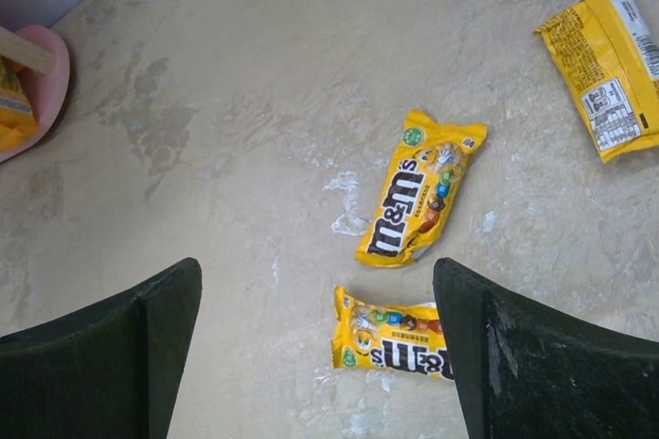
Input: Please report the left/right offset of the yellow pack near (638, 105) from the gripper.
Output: Around 0.202 m right.
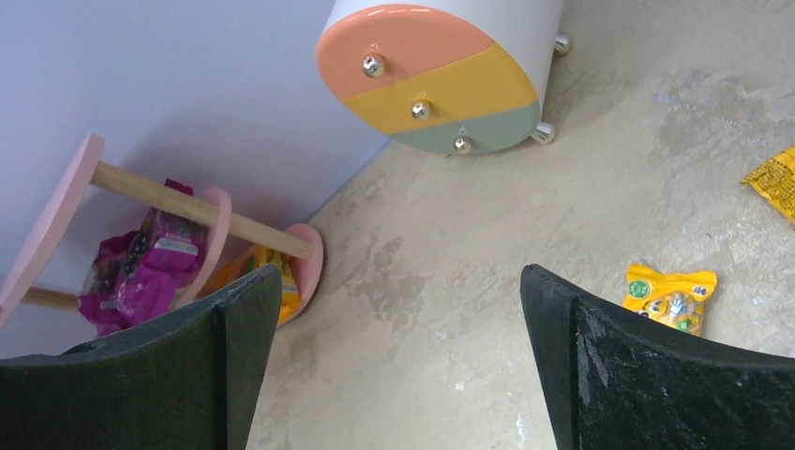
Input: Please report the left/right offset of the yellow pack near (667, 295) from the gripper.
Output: Around 0.213 m right.
